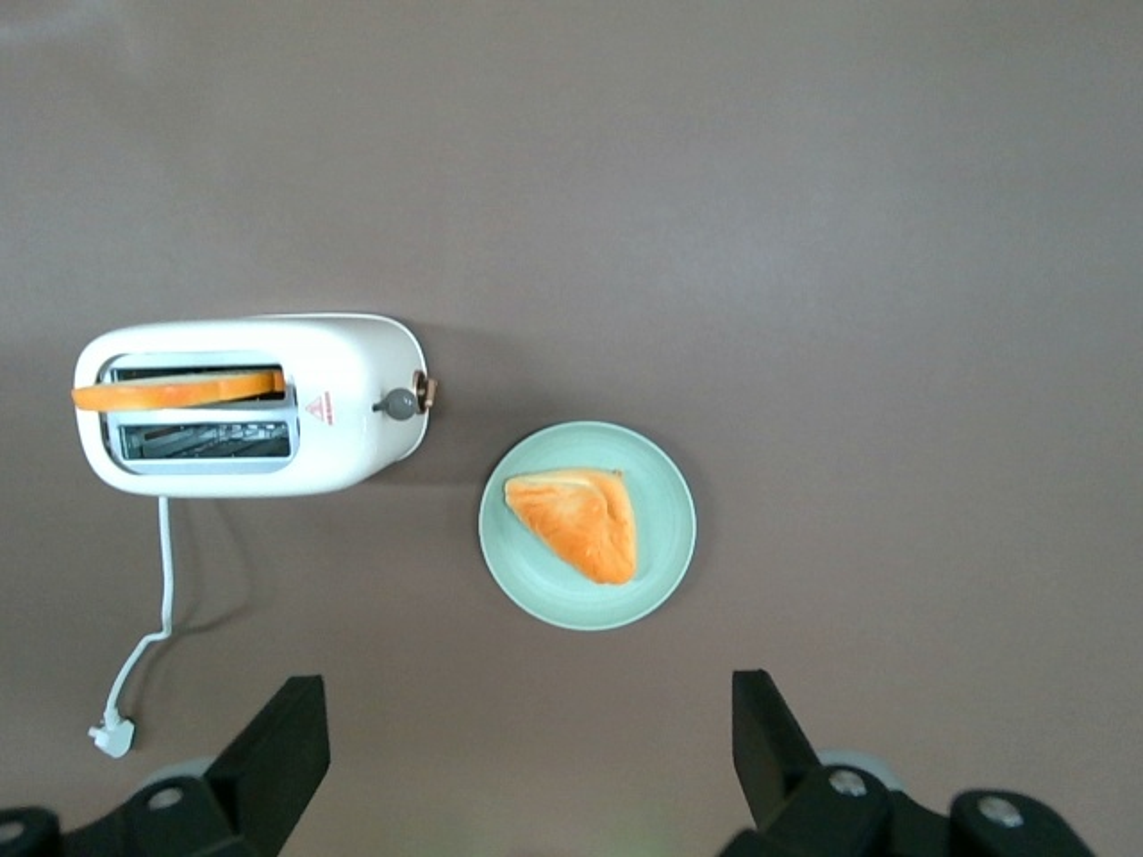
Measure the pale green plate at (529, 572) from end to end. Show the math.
Real size ≈ 20.1 cm
Opposite edges: (479, 525), (695, 525)
Size in the image = 695 - 479 = 216 px
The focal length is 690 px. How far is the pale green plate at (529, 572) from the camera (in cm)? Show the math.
Distance from the camera = focal length × real size / size in the image = 690 × 20.1 / 216 = 64.2 cm
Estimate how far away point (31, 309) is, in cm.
65.2
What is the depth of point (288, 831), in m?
0.120
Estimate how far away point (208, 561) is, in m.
0.684
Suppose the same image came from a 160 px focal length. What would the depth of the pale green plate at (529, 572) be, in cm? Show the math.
Distance from the camera = focal length × real size / size in the image = 160 × 20.1 / 216 = 14.9 cm
